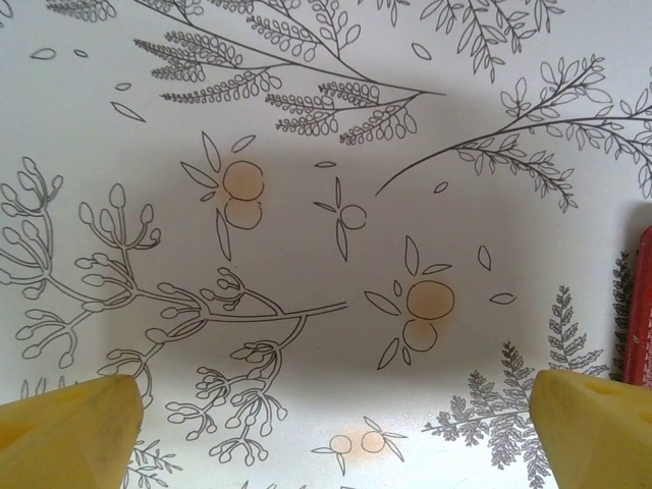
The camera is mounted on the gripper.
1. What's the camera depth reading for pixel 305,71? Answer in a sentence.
From the lens, pixel 305,71 is about 0.098 metres away.
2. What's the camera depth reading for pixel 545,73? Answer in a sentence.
Pixel 545,73 appears at a camera distance of 0.099 metres.
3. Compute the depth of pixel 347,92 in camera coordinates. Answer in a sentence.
Pixel 347,92 sits 0.099 metres from the camera.
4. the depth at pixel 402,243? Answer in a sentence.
Relative to the camera, pixel 402,243 sits at a depth of 0.104 metres.
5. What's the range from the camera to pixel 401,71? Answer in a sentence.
Looking through the camera, pixel 401,71 is about 0.098 metres away.
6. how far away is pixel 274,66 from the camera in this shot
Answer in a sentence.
Pixel 274,66 is at a depth of 0.098 metres.
